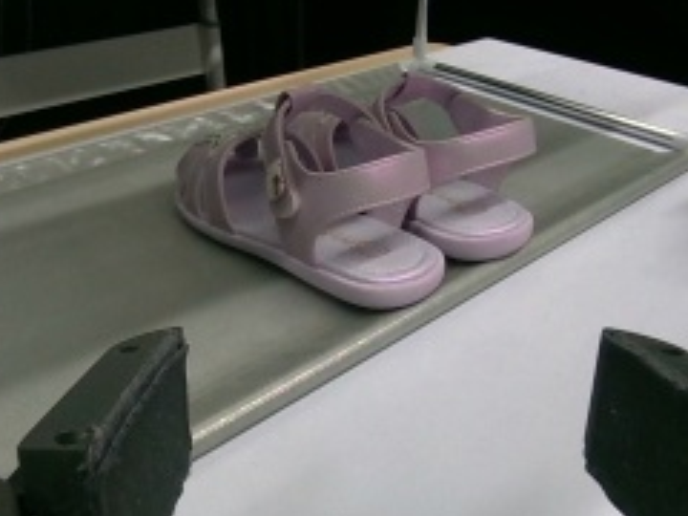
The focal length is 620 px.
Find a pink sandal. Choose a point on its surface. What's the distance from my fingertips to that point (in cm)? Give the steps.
Where the fingertips would meet: pixel (391, 362), depth ≈ 11.2 cm
Pink sandal: pixel (302, 213), depth ≈ 25.3 cm
Ahead = object depth - fingertip depth = 25.3 - 11.2 = 14.1 cm
Right of the fingertips ≈ -2.3 cm
Down from the fingertips ≈ -5.2 cm
Distance = √(ahead² + right² + down²) = √(14.1² + (-2.3)² + (-5.2)²) = 15.2 cm
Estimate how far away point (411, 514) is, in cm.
19.0
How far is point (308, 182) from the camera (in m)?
0.25
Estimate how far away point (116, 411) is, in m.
0.07
